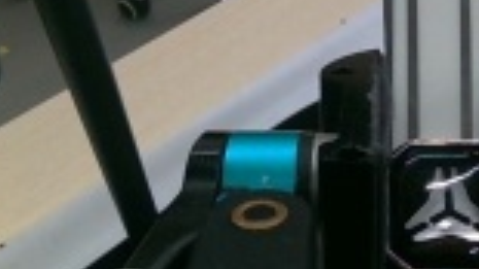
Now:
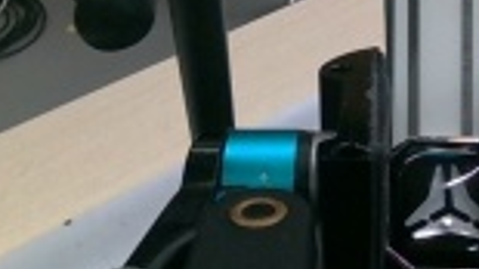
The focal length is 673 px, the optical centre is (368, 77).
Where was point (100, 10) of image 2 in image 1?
out of view
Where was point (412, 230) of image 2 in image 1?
moved
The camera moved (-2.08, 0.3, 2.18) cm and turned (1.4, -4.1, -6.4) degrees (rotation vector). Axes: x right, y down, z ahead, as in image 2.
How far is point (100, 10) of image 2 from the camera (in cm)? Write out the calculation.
Same point in image 1: out of view, so can't triangulate
Estimated depth ≈ 7.5 cm
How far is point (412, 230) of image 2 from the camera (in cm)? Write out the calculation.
Same point in image 1: it moved, so can't triangulate
Estimated depth ≈ 8.8 cm
